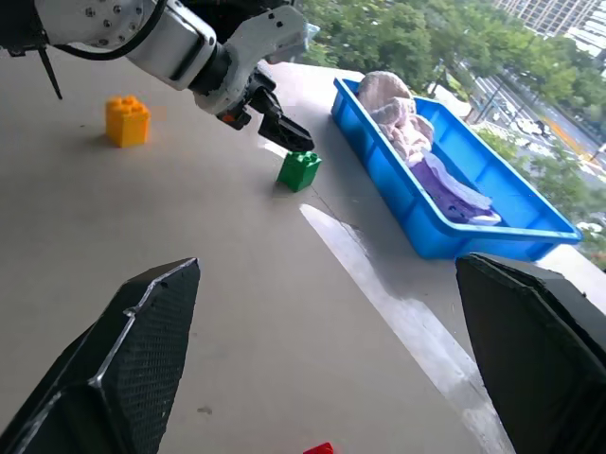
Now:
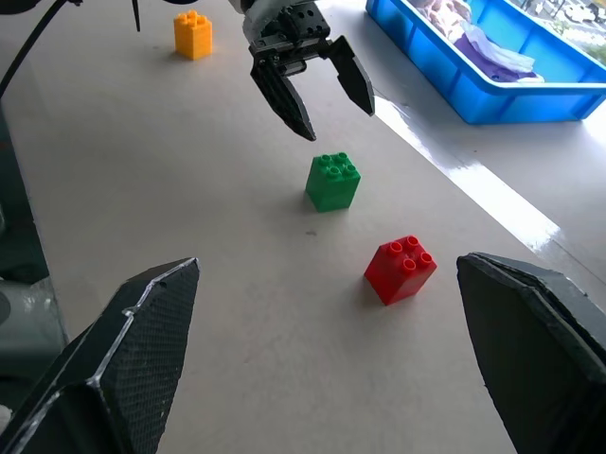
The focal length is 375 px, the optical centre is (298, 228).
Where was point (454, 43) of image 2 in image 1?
[412, 169]
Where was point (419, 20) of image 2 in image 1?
[380, 138]
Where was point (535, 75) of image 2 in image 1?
[492, 213]
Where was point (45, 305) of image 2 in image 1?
out of view
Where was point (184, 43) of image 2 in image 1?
[115, 127]
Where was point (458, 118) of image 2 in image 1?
[410, 249]
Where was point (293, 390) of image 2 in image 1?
out of view
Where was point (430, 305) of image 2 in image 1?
out of view
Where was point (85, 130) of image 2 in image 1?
out of view
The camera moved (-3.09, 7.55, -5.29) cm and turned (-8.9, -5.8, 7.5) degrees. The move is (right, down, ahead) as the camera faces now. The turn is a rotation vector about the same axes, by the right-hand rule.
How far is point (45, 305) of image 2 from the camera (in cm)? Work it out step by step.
Match in image 1: out of view, so can't triangulate
Estimated depth ~ 38.8 cm
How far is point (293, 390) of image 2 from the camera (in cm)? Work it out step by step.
Match in image 1: out of view, so can't triangulate
Estimated depth ~ 21.7 cm
